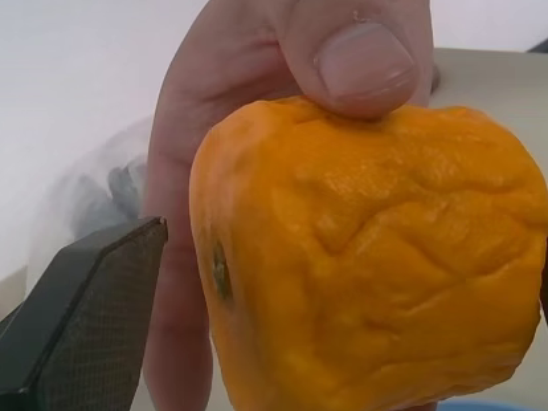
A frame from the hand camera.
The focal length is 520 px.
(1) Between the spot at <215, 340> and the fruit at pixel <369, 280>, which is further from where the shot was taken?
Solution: the spot at <215, 340>
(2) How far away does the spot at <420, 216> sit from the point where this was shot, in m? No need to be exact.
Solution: about 0.08 m
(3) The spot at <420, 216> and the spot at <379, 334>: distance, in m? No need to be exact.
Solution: about 0.02 m
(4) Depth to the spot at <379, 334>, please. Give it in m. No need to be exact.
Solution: about 0.08 m
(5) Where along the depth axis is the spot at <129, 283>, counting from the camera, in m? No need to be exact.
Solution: about 0.09 m
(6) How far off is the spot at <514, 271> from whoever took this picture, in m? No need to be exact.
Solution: about 0.08 m
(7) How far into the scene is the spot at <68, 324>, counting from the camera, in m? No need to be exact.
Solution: about 0.07 m
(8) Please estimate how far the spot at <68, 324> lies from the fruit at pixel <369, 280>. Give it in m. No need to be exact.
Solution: about 0.04 m
